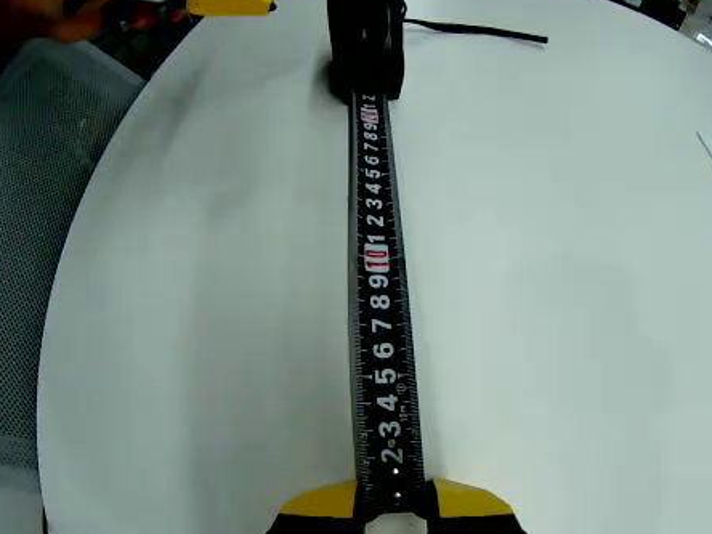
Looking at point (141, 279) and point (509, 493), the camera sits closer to point (509, 493).
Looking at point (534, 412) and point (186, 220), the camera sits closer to point (534, 412).
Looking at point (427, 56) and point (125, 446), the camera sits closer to point (125, 446).
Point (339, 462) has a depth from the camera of 12.2 centimeters.
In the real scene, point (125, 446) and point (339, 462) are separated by 12.8 centimeters, point to point.
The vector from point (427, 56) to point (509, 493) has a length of 30.2 centimeters.
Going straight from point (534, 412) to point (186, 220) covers 21.8 centimeters.
